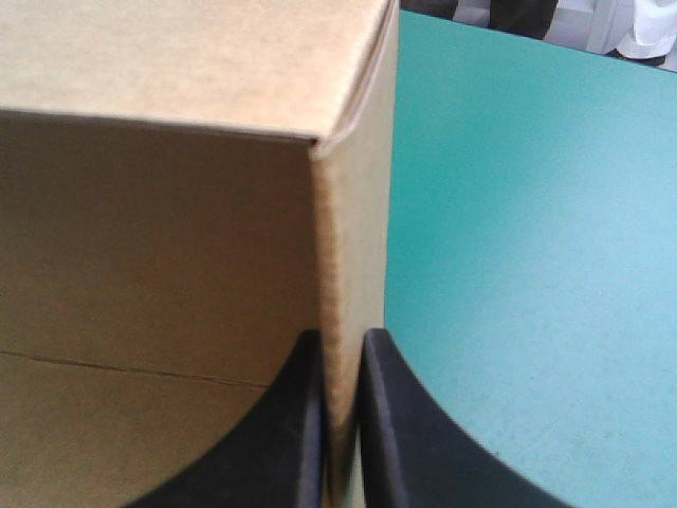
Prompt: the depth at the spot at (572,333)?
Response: 25.8 centimeters.

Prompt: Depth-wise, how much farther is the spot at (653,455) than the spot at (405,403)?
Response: 13.2 centimeters.

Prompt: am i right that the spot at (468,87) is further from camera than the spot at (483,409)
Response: Yep.

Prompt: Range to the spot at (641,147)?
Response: 33.2 centimeters.

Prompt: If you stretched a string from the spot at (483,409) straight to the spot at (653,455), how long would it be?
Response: 6.9 centimeters.

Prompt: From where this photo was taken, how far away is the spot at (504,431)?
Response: 23.3 centimeters.

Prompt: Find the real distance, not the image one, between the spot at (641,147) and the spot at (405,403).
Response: 31.5 centimeters.

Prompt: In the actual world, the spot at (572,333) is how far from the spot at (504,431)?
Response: 6.2 centimeters.

